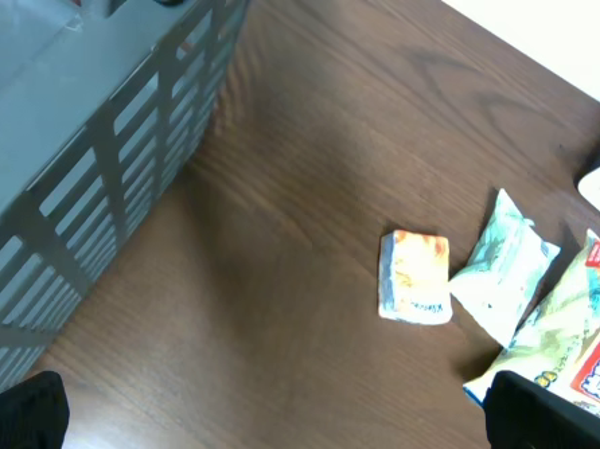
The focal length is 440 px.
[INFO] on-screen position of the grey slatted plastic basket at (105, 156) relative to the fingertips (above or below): above
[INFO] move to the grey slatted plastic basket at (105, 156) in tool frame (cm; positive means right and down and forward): [-5.6, -3.3, 7.5]
